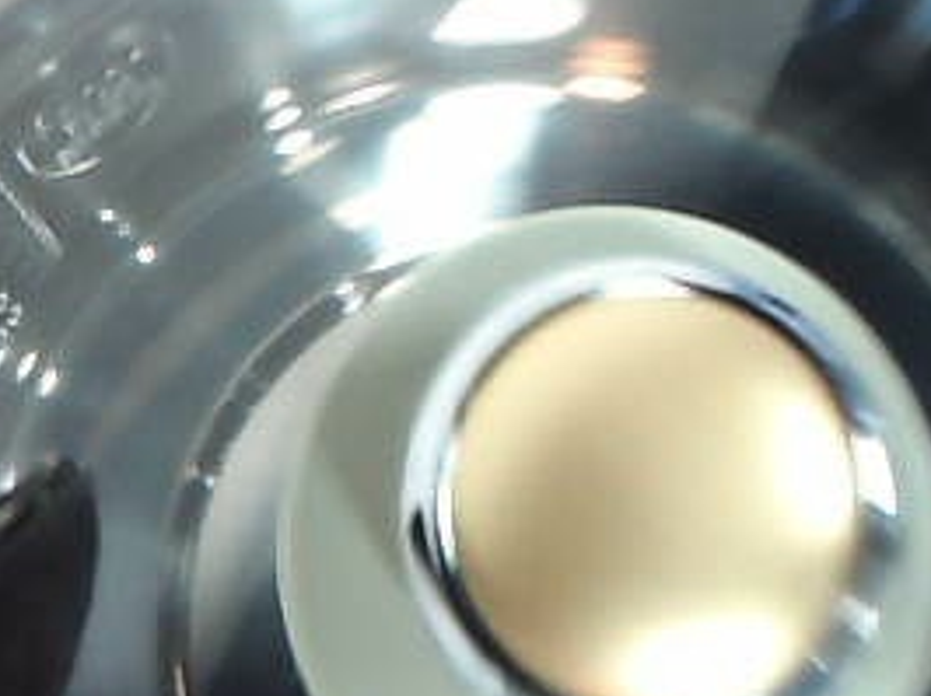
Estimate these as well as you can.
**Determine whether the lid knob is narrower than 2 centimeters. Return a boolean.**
False

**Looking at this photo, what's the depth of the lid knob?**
14.5 centimeters

